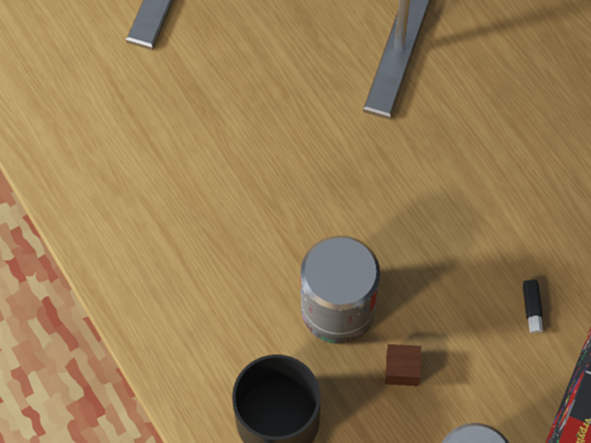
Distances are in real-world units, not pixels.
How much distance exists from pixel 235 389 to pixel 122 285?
0.192 meters

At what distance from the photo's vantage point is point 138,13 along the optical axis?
5.198 feet

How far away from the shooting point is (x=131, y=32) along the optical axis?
1.575 metres

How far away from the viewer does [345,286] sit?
1.357 metres

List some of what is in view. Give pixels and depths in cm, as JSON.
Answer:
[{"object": "block", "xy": [403, 365], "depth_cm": 141.1}]

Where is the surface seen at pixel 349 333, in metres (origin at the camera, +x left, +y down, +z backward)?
(-0.052, 0.108, -1.420)

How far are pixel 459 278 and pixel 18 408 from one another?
2.933 ft

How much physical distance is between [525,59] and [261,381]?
0.454 meters

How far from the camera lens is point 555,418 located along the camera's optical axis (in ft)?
4.617

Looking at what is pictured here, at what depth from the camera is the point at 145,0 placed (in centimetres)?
159.0

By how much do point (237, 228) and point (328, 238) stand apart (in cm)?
15.1

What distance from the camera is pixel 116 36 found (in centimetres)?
158.7

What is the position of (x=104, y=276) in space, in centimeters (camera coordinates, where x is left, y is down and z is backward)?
(19.2, 5.5, -148.0)

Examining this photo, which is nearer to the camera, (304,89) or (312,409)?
(312,409)

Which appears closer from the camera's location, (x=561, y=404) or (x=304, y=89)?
(x=561, y=404)

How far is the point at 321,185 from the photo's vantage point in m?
1.517

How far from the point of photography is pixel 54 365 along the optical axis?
2.160 metres

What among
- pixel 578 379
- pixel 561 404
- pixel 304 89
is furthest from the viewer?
pixel 304 89
